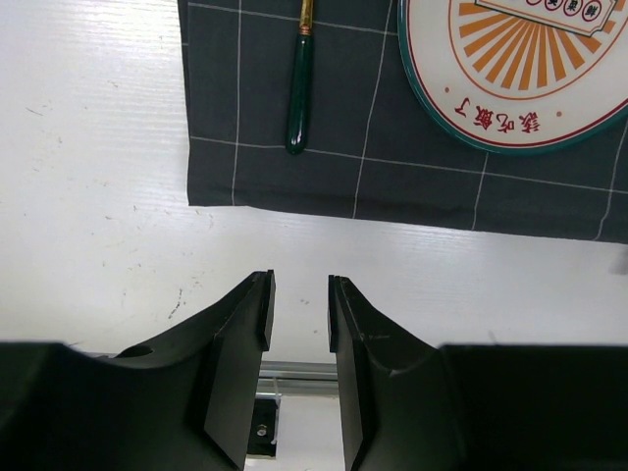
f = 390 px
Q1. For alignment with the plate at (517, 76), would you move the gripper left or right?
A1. right

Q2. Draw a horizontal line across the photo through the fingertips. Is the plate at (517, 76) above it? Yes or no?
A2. yes

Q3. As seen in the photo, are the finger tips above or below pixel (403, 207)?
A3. below

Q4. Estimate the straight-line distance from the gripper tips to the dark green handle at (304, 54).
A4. around 7.2 in

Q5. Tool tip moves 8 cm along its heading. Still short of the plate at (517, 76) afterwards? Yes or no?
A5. yes

